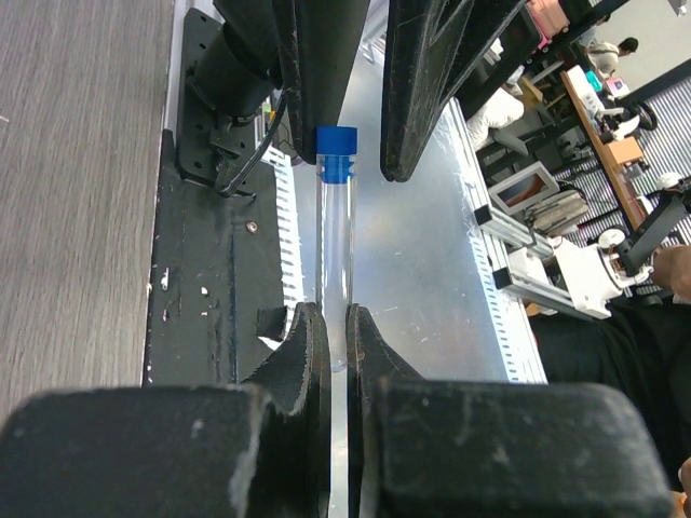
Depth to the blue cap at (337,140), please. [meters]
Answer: That's 0.126 meters.
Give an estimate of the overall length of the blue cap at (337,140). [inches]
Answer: I'd put the blue cap at (337,140) at 0.5 inches.
